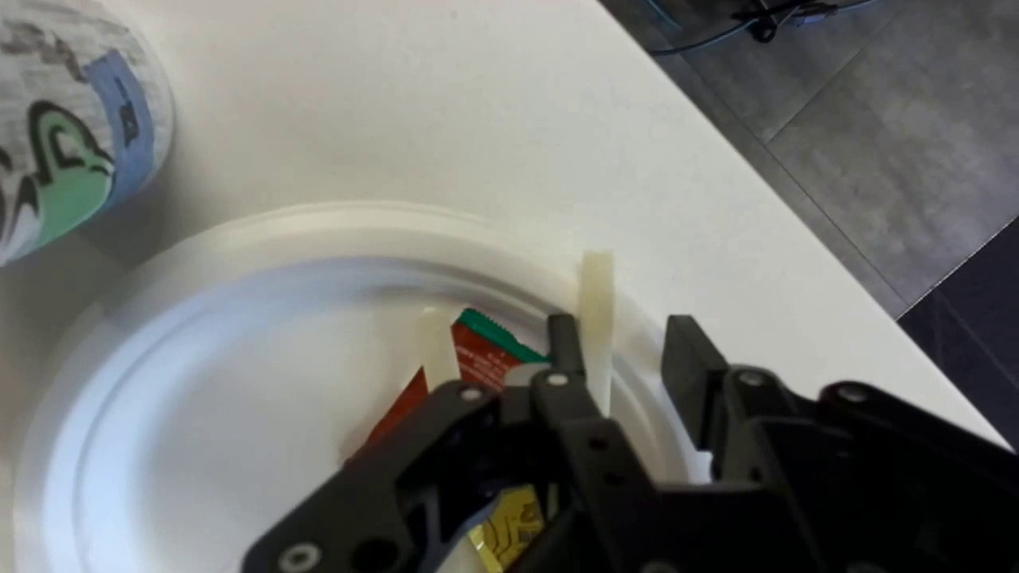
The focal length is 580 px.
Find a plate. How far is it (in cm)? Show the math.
Position in the image: (235, 367)
Endpoints: (15, 541), (470, 217)
Size in the image = √((470 - 15)² + (541 - 217)²) = 559 px
Physical size ≈ 17.0 cm
Distance from the camera = focal length × physical size / size in the image = 580 × 17.0 / 559 = 17.6 cm
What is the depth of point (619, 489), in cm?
8.6
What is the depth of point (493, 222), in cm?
17.8
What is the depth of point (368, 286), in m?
0.18
